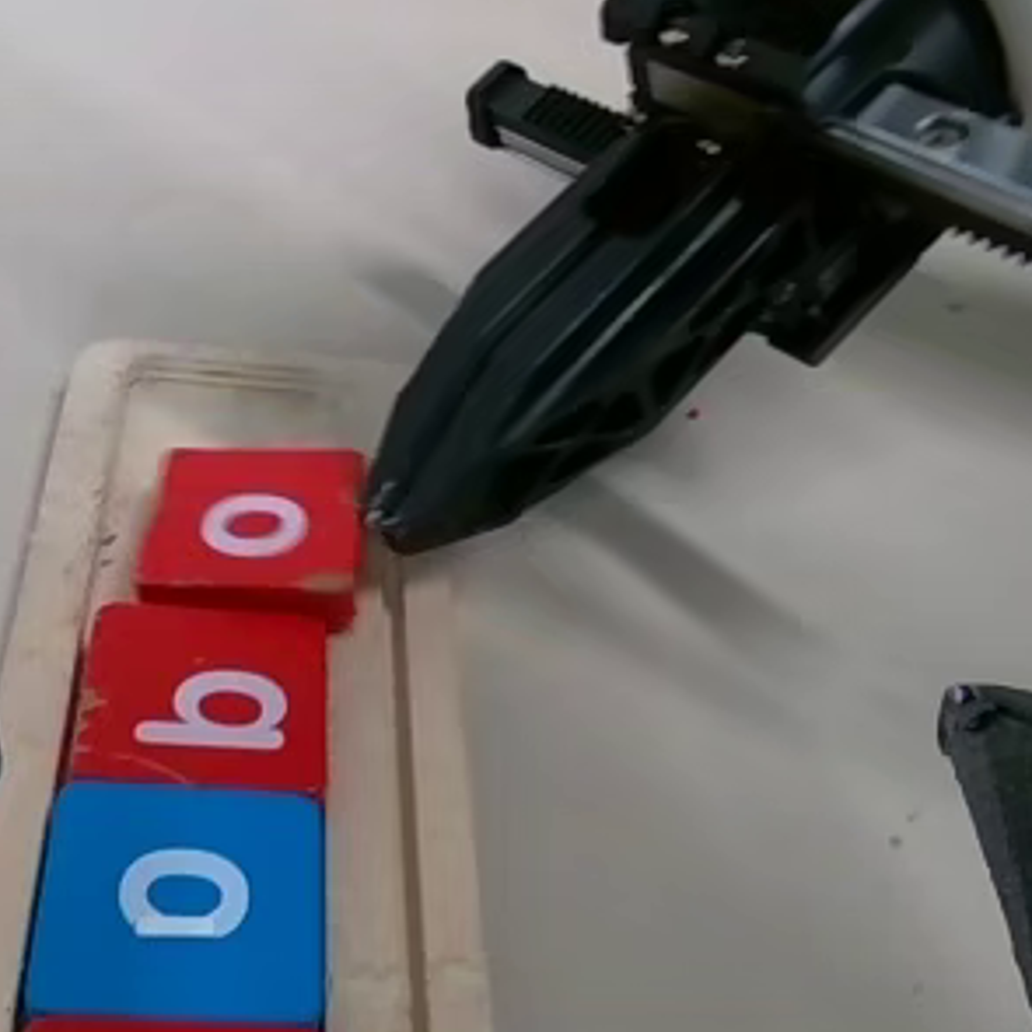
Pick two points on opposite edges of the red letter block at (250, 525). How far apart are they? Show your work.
Real size ≈ 3.0 cm
Edges: (154, 511), (362, 543)
Size in pixels = √((362 - 154)² + (543 - 511)²) = 210 px
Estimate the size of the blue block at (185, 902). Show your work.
Real size ≈ 3.1 cm
Edges: (40, 895), (323, 909)
Size in pixels = √((323 - 40)² + (909 - 895)²) = 283 px
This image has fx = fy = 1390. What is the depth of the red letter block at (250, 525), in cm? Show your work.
Depth = focal length × real size / size in pixels = 1390 × 3.0 / 210 = 19.9 cm
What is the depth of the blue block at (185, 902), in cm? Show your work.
Depth = focal length × real size / size in pixels = 1390 × 3.1 / 283 = 15.2 cm
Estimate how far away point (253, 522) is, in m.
0.198
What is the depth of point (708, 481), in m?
0.239
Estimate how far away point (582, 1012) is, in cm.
16.0
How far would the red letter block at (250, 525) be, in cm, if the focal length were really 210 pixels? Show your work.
Depth = focal length × real size / size in pixels = 210 × 3.0 / 210 = 3.0 cm
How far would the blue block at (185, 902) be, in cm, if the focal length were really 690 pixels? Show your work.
Depth = focal length × real size / size in pixels = 690 × 3.1 / 283 = 7.6 cm
